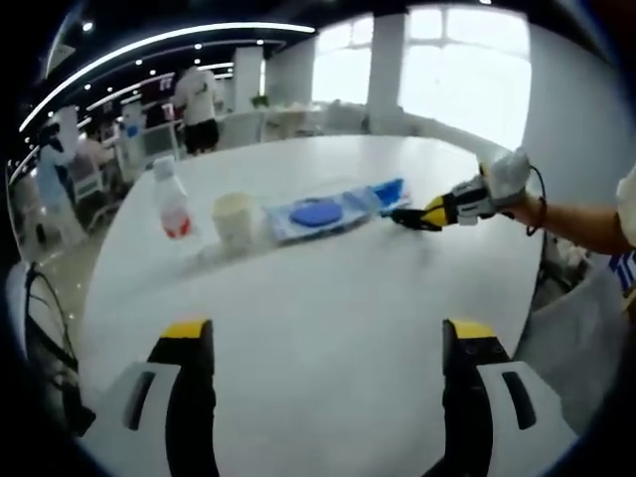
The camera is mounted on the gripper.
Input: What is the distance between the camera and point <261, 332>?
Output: It's 22.0 centimeters away.
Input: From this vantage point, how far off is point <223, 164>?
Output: Around 69.7 centimeters.
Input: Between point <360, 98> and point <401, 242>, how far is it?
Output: The distance is about 342.9 centimeters.
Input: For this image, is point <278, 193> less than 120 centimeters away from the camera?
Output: Yes.
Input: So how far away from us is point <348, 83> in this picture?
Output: Approximately 300.7 centimeters.
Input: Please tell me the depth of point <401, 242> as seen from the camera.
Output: 37.4 centimeters from the camera.
